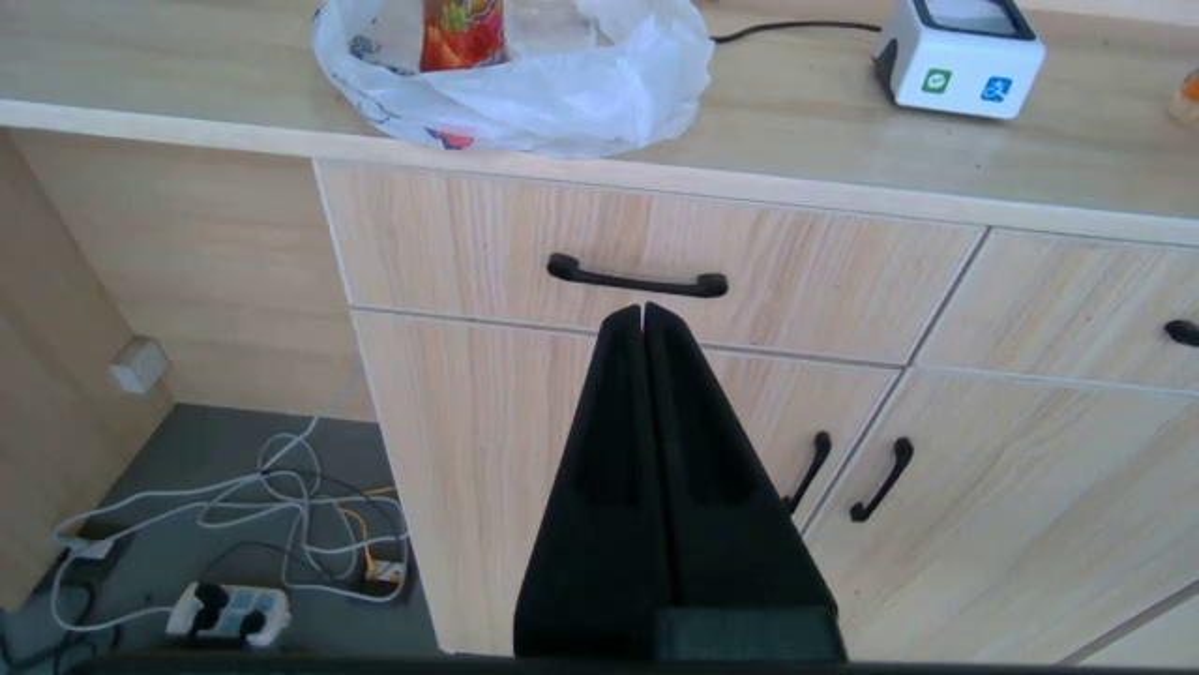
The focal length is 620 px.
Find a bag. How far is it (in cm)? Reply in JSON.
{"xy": [596, 87], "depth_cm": 32.1}
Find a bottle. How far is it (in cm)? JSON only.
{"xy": [480, 45], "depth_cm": 39.2}
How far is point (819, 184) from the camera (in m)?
0.39
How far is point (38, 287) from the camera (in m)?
1.00
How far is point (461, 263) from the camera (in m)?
0.45
